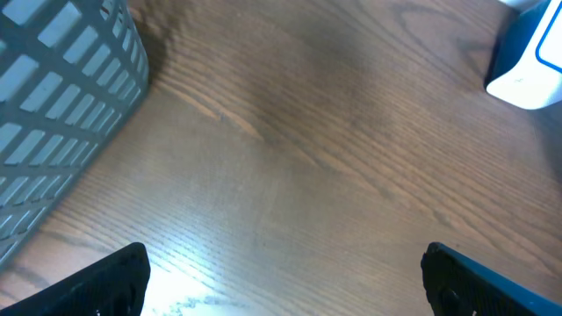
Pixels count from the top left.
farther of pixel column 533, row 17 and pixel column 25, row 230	Pixel column 533, row 17.
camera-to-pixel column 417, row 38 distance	39.8 cm.
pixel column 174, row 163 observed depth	33.2 cm.
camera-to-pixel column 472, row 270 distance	7.1 cm.
